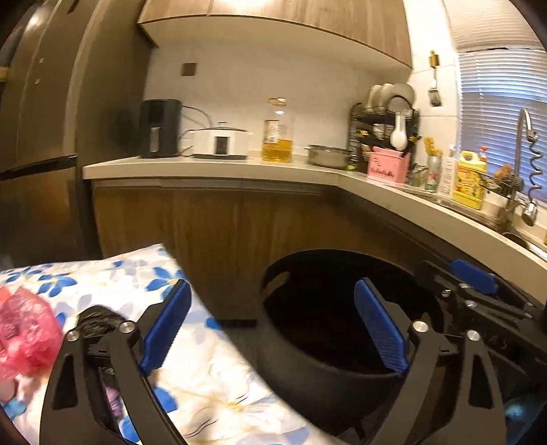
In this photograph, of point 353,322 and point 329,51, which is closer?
point 353,322

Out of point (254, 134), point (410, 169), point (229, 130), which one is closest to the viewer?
point (229, 130)

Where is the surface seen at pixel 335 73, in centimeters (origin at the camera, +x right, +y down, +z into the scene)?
(40.3, -96.8, 112.3)

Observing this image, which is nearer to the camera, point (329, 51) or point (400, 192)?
point (400, 192)

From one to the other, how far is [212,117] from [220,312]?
1032 millimetres

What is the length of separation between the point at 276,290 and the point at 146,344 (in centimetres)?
23.7

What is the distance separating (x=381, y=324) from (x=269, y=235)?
0.728 meters

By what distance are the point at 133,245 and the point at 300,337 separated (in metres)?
0.717

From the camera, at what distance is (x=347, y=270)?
0.319 metres

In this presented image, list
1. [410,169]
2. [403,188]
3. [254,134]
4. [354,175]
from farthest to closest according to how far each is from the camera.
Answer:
1. [254,134]
2. [410,169]
3. [354,175]
4. [403,188]

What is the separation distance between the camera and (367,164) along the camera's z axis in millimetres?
1128

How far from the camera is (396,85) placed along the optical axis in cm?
80.4

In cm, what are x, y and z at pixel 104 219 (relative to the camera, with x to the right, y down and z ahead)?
(-66.1, -1.5, 66.0)

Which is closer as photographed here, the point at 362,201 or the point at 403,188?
the point at 362,201

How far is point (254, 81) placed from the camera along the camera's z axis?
107.6 centimetres

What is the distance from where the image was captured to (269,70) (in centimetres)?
106.6

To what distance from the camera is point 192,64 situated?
3.172 ft

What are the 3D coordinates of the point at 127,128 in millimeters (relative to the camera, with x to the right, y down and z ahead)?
(-768, -496, 872)

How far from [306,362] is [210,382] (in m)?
0.110

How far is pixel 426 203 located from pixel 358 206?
0.288 m

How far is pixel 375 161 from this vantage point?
749 mm

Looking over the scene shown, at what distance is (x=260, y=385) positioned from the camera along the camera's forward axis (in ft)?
0.575

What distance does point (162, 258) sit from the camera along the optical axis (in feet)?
1.308
